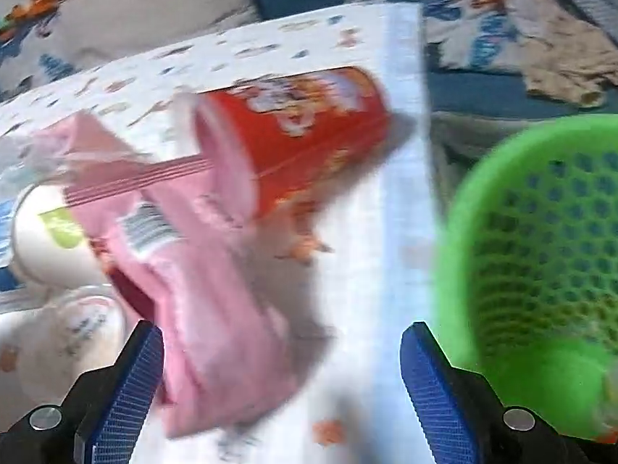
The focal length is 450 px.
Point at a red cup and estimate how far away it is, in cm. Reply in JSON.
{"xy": [271, 138], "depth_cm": 22.0}
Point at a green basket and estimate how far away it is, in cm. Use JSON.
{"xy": [581, 220], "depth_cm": 26.9}
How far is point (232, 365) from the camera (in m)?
0.160
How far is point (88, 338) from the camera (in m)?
0.200
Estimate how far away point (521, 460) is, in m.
0.061
